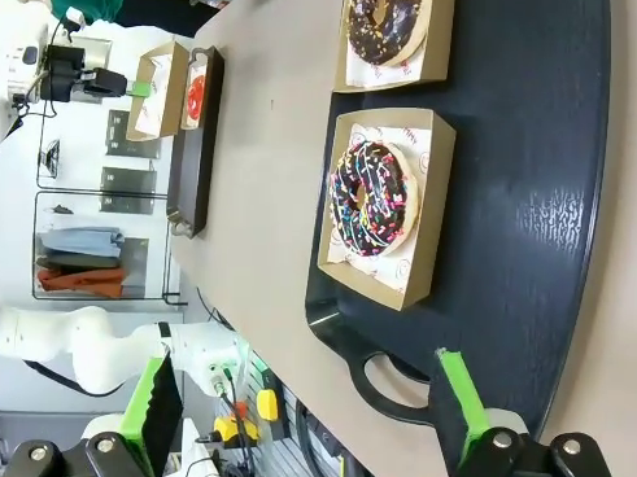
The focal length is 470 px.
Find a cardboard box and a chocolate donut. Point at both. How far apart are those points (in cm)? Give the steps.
Cardboard box: pixel (393, 117), depth ≈ 34.5 cm
Chocolate donut: pixel (374, 227), depth ≈ 35.4 cm
Gap in the image plane ≈ 8.5 cm
Depth gap = 35.4 − 34.5 = 0.9 cm
Distance = √(gap in the image plane² + depth gap²) = √(8.5² + 0.9²) = 8.5 cm
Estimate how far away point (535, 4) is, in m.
0.260
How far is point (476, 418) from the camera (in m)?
0.098
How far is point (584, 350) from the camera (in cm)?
23.2
